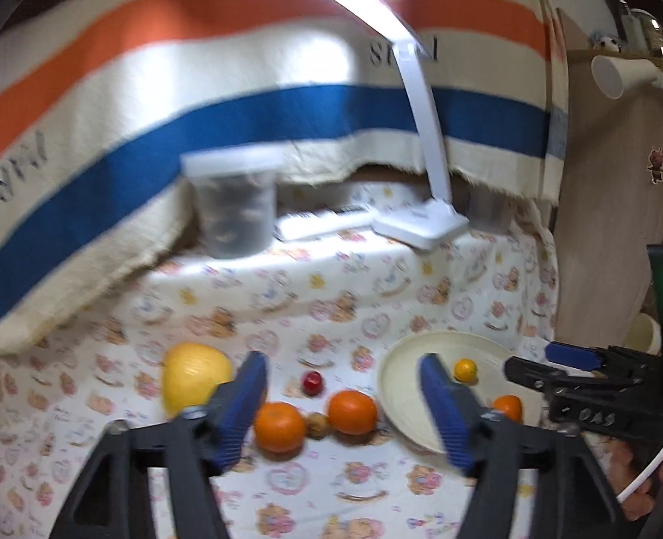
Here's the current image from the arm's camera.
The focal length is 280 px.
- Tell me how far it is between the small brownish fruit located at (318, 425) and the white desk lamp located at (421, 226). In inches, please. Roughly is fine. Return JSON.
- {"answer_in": 9}
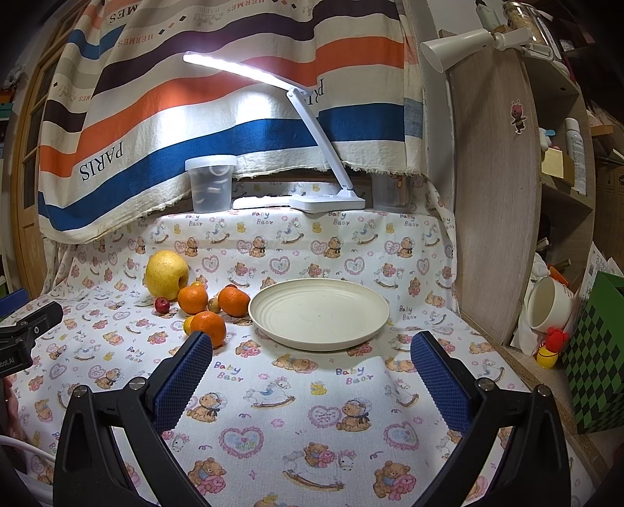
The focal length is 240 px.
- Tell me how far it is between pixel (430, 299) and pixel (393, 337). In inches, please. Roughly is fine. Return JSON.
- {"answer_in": 6}
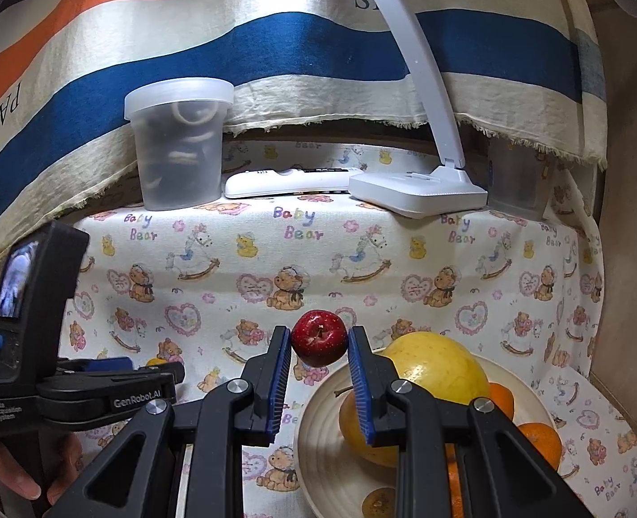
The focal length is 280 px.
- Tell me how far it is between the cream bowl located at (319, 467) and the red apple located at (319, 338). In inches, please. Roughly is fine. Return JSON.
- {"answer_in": 4}
